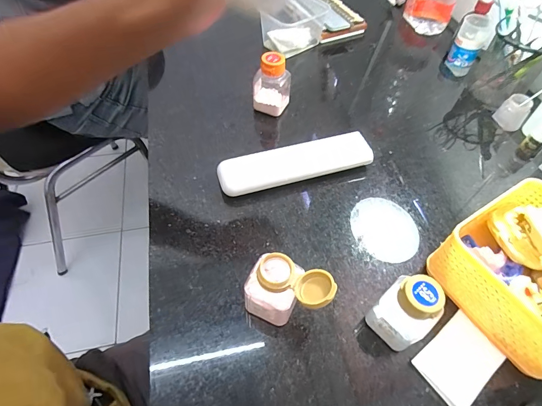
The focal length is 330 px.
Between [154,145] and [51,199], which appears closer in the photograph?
[154,145]

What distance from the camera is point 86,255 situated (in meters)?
1.202

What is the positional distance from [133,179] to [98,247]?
29.3 centimetres

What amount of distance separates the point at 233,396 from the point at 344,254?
164mm

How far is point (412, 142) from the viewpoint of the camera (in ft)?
1.420

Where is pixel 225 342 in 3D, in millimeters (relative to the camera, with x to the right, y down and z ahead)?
(-39, 120, 283)

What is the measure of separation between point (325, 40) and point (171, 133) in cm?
32.3

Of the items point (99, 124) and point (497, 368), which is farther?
point (99, 124)

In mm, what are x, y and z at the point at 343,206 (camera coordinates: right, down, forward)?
(82, 4, 370)

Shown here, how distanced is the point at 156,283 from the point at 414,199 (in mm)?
292

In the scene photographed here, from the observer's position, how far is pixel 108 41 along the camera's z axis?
0.839ft

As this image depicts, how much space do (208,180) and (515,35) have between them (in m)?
0.447

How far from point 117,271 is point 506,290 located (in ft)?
4.132

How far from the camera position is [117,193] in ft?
3.846

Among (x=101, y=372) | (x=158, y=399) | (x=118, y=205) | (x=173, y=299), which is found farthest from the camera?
(x=118, y=205)

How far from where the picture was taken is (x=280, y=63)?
410mm

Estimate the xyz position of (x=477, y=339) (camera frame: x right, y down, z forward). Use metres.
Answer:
(0.182, 0.121, 0.286)

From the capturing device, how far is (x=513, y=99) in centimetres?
46.9

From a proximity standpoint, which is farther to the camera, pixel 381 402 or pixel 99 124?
pixel 99 124

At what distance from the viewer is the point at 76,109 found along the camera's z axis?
0.768m

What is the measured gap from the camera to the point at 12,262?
3.763 feet

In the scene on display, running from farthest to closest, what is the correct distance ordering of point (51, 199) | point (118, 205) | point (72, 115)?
point (118, 205), point (51, 199), point (72, 115)

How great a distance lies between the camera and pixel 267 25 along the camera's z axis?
523 mm
